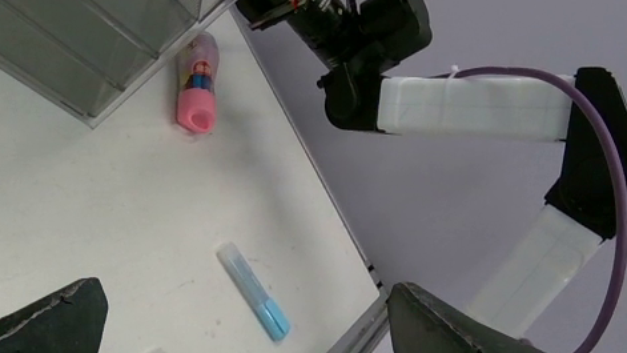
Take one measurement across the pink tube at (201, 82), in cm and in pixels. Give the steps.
Real size ≈ 3.7 cm
Edge pixels: (180, 81), (213, 83)
Apparent size = √((213 - 180)² + (83 - 81)²) = 33 px
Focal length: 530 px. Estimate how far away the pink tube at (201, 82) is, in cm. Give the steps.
Distance = focal length · real size / apparent size = 530 · 3.7 / 33 = 59.4 cm
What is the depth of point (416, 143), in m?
0.775
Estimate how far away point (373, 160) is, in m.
0.813
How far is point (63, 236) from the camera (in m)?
0.427
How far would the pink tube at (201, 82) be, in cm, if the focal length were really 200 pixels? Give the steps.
Distance = focal length · real size / apparent size = 200 · 3.7 / 33 = 22.4 cm
